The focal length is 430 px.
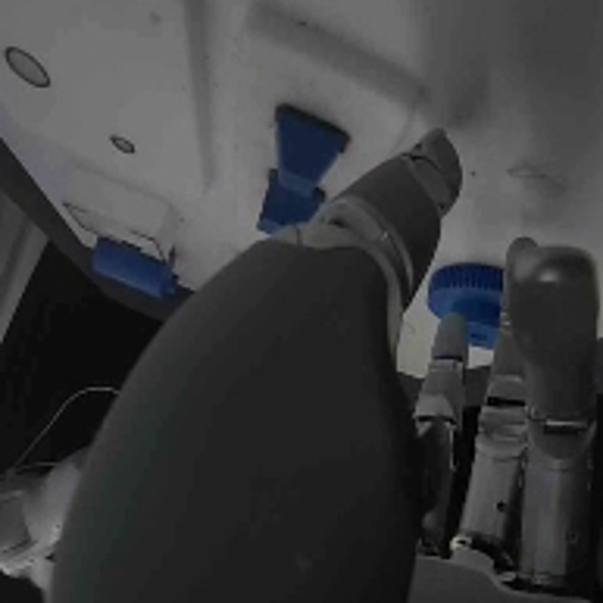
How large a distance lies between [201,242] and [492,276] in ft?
0.628

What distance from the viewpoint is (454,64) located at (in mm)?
102

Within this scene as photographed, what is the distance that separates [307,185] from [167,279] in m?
0.238

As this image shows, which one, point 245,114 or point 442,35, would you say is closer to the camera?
point 442,35

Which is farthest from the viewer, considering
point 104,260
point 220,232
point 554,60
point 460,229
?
point 104,260

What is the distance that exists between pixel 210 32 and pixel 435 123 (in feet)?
0.240

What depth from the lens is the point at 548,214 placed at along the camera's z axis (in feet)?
0.450

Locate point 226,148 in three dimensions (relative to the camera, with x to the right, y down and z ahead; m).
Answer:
(-0.033, -0.052, 0.179)

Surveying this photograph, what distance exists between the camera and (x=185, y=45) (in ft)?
0.386

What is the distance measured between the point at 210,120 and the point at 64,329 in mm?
1564

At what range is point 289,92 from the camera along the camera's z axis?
0.121m

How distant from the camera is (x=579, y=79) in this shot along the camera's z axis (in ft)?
0.289

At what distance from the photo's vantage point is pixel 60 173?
10.81 inches

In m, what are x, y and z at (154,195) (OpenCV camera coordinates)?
(-0.089, -0.050, 0.248)

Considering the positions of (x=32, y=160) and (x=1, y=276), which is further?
(x=1, y=276)

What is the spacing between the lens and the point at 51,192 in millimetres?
316

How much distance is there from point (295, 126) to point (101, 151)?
0.123 metres

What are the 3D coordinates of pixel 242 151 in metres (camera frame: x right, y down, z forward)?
(-0.023, -0.045, 0.159)

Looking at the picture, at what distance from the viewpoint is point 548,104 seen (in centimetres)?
9.9

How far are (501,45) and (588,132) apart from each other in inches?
1.41

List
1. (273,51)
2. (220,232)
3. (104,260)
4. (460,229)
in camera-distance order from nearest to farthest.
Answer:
(273,51) → (460,229) → (220,232) → (104,260)

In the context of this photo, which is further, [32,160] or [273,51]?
[32,160]

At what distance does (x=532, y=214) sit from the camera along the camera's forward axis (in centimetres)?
14.0
